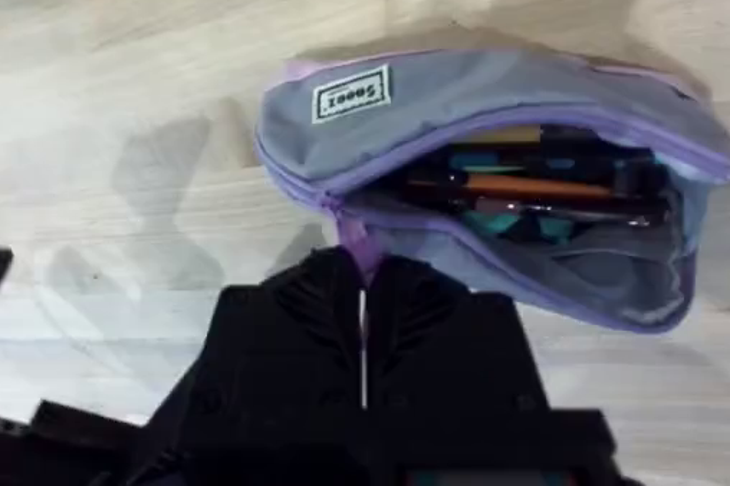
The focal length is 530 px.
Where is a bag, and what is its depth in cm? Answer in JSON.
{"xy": [361, 114], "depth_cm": 23.3}
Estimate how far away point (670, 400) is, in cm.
33.4
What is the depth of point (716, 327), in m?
0.302
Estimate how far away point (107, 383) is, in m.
0.512
